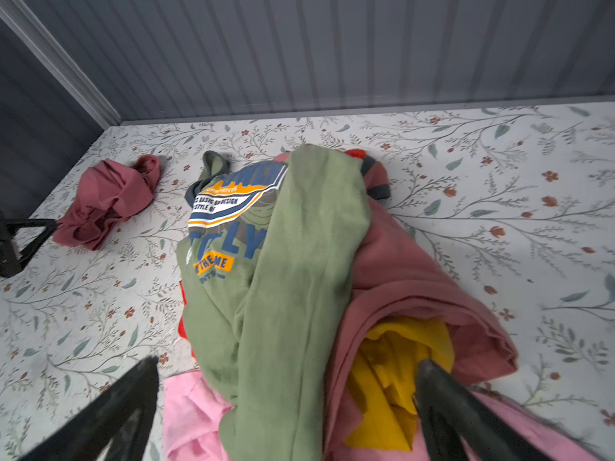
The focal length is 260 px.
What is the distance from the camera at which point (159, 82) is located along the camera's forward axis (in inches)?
24.15

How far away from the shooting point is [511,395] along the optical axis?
259 millimetres

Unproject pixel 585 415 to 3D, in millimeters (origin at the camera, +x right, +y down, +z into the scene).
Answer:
(234, 146, 244)

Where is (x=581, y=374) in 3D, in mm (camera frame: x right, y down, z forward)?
(245, 121, 258)

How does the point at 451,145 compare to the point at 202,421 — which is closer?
the point at 202,421

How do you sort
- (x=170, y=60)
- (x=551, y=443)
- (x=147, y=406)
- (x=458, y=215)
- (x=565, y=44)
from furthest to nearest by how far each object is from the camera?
(x=170, y=60) > (x=565, y=44) > (x=458, y=215) > (x=551, y=443) > (x=147, y=406)

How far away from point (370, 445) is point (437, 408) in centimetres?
17.1

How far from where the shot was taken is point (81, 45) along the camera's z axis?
57.8cm

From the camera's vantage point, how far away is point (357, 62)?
47.4cm

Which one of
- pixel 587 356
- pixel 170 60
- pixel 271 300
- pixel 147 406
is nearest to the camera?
pixel 147 406

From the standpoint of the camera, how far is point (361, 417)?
216 mm

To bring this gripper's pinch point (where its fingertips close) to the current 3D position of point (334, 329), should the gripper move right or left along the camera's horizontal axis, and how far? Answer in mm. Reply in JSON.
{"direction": "right", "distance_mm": 25}

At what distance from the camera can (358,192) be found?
0.708ft

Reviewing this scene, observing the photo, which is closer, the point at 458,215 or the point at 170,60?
the point at 458,215

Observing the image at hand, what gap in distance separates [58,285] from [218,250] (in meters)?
0.46

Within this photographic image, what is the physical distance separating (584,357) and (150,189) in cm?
66.1

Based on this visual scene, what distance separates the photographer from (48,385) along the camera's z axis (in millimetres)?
350

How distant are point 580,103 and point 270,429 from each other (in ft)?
1.88

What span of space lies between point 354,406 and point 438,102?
49.9 cm

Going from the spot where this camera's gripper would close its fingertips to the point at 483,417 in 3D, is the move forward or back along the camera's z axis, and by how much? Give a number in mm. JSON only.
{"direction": "back", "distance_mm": 22}

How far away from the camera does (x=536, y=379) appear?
262 mm

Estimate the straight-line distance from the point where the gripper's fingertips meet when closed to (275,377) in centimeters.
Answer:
8.5

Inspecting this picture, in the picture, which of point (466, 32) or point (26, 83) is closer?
point (466, 32)

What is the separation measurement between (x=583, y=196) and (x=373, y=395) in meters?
0.34

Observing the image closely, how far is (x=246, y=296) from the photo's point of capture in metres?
0.20

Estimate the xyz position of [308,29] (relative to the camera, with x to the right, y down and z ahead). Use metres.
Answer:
(0.000, -0.329, 0.445)

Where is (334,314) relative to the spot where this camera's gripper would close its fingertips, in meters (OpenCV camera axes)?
(0.025, 0.002, 0.074)
